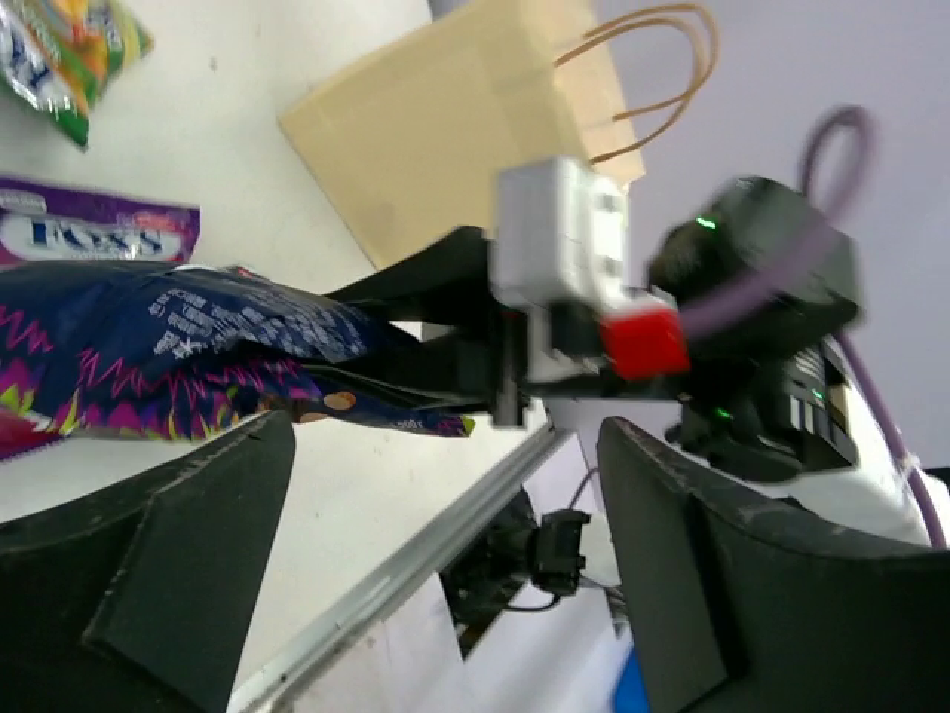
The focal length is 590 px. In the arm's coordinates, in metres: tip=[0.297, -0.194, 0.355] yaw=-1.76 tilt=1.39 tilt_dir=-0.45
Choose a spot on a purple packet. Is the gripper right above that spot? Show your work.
Purple packet: pixel (48, 222)
Going straight down, the gripper lands at: (0, 513)
Offset right in the image ≈ -0.028 m, after correcting for the viewing angle (in raw pixels, the point is right of the landing spot)
Offset up in the image ≈ 0.174 m
Image right, in the arm's axes = (cos(yaw), sin(yaw)) = (cos(-1.76), sin(-1.76)) = (-0.188, -0.982)
Image up, in the arm's axes = (-sin(yaw), cos(yaw)) = (0.982, -0.188)
Move = offset right × image right + offset up × image up = -0.028 × (-0.188, -0.982) + 0.174 × (0.982, -0.188) = (0.176, -0.005) m
New position = tip + move = (0.297, -0.194) + (0.176, -0.005) = (0.473, -0.199) m
Distance to move = √(0.176² + (-0.005)²) = 0.176 m
Lined up (within 0.02 m)? 0.176 ≥ 0.02, so no
